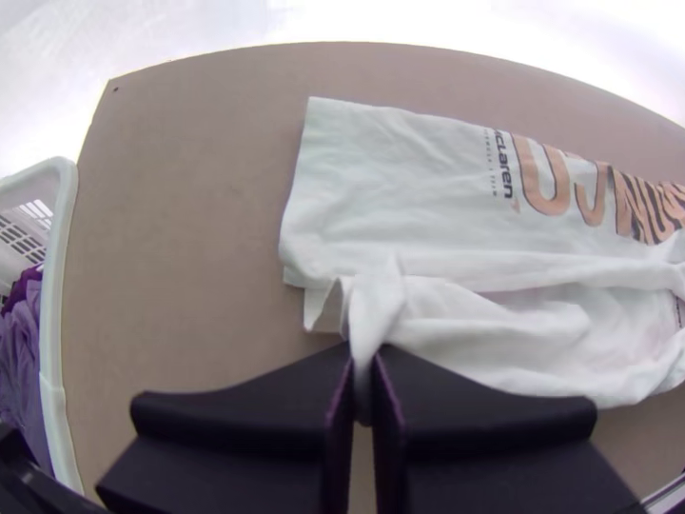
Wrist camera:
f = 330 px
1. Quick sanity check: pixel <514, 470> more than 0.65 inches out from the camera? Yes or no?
yes
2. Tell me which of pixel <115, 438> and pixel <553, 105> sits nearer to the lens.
pixel <115, 438>
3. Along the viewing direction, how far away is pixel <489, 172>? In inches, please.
10.0
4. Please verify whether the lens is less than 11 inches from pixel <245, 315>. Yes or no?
yes
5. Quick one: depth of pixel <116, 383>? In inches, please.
7.6
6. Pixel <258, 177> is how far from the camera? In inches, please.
9.9
